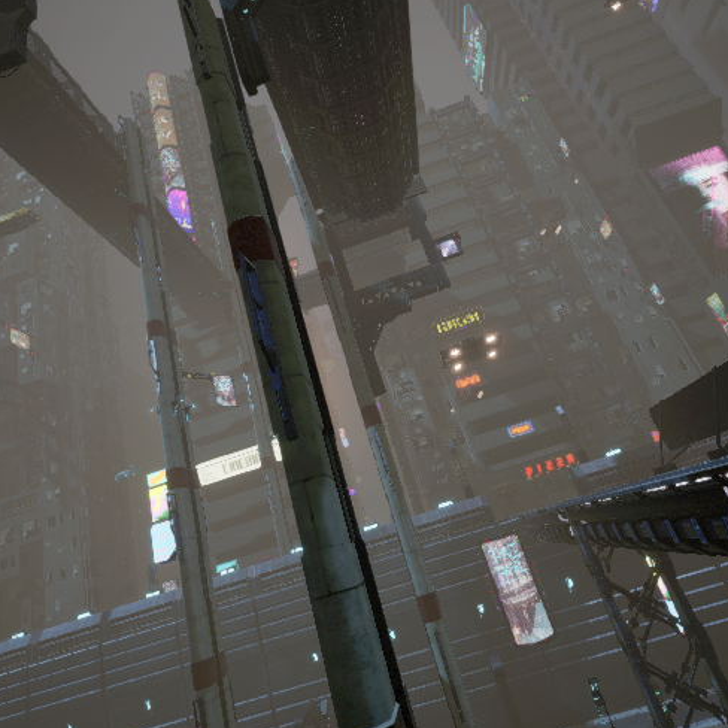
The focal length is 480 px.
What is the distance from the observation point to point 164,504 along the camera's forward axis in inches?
978

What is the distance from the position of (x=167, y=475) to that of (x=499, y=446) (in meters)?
30.2

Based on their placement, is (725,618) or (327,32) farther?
(725,618)

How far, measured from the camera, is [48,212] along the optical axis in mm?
69585

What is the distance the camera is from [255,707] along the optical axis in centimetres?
3175

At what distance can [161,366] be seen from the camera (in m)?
26.8

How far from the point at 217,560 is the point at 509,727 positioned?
30.2 m

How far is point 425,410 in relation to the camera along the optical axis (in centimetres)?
4790

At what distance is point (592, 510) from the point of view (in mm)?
16731

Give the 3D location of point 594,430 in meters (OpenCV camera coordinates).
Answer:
(22.13, 6.37, 46.42)

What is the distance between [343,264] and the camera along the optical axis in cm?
2870

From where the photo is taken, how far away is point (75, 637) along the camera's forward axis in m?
35.7

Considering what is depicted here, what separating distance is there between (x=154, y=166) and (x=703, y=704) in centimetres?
7493

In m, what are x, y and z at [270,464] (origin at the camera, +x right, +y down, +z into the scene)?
(-7.87, 8.46, 40.02)

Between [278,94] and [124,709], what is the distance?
40.0m

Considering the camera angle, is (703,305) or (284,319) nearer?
(284,319)

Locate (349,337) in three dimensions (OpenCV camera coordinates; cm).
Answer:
(-78, -142, 2572)

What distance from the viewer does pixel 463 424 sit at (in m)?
48.4

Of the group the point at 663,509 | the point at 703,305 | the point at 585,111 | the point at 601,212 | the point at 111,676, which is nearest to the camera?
the point at 663,509

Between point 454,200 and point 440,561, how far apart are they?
3837cm

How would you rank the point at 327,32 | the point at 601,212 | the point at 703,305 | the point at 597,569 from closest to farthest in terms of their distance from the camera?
1. the point at 327,32
2. the point at 597,569
3. the point at 703,305
4. the point at 601,212

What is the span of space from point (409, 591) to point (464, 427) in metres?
19.4

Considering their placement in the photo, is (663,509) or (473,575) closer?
(663,509)
